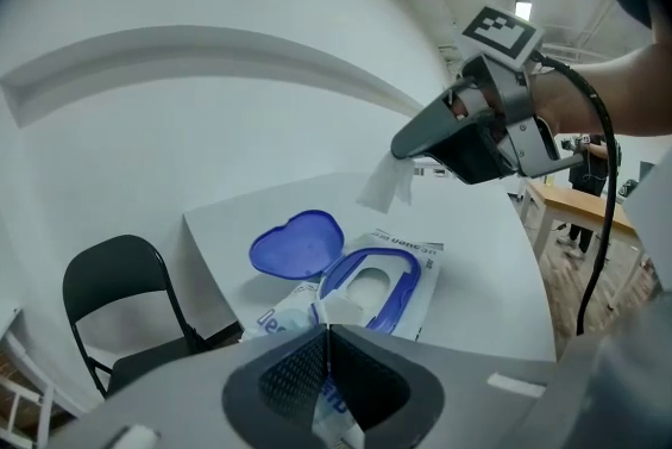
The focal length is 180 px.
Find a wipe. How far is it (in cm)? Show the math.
Pixel: (390, 179)
Edges: (369, 176), (411, 191)
Apparent size = √((411 − 369)² + (191 − 176)²) = 45 px
Physical size ≈ 5.1 cm
Depth = focal length × physical size / apparent size = 180 × 5.1 / 45 = 20.4 cm
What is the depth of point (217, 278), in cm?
21.6
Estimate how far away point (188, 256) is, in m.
0.671
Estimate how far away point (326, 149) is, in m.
1.082
